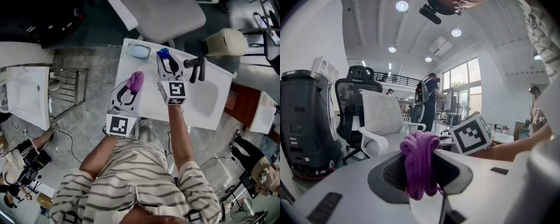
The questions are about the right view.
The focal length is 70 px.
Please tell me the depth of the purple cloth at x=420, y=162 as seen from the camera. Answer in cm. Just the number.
7.8
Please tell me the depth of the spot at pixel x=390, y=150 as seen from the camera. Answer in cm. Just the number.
45.2
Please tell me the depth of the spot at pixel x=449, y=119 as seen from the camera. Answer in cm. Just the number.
204.3
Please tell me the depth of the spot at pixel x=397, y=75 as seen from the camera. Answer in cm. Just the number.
554.4
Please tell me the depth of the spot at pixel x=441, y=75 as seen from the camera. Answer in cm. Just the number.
582.6
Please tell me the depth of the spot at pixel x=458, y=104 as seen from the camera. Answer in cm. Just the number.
253.8
